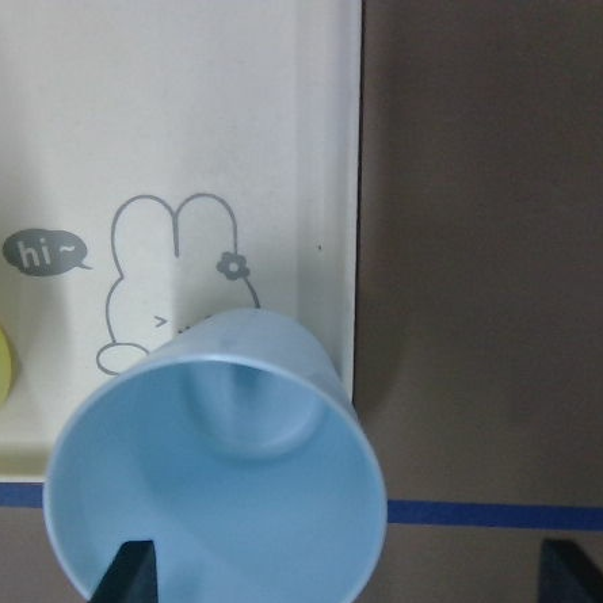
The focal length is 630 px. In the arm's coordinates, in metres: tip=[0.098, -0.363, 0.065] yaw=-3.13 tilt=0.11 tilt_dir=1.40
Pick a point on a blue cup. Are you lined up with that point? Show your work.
Blue cup: at (225, 453)
Spot straight below the gripper: (354, 553)
Gap right in the image ~ -0.042 m
Gap up in the image ~ 0.002 m
Image right, in the arm's axes = (cos(yaw), sin(yaw)) = (cos(-3.13), sin(-3.13)) = (-1.000, -0.012)
Image up, in the arm's axes = (-sin(yaw), cos(yaw)) = (0.012, -1.000)
Move = gap right * image right + gap up * image up = -0.042 * (-1.000, -0.012) + 0.002 * (0.012, -1.000) = (0.042, -0.001) m
Target = tip + move = (0.098, -0.363) + (0.042, -0.001) = (0.140, -0.364) m
Distance to move = sqrt(0.042**2 + (-0.001)**2) = 0.042 m
Lined up (within 0.02 m)? 0.042 >= 0.02, so no
